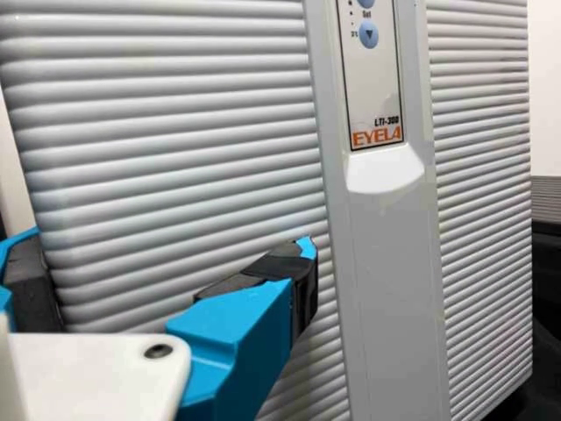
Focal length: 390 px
est. distance the door near (167, 158) to the surface at (524, 396): 37.8 centimetres
the surface at (139, 254) camera depth: 15.5 centimetres
the surface at (95, 246) to the surface at (479, 166) straight line: 23.3 centimetres
the door near (167, 158) depth from viewpoint: 15.7 centimetres
range to the surface at (95, 246): 14.7 centimetres
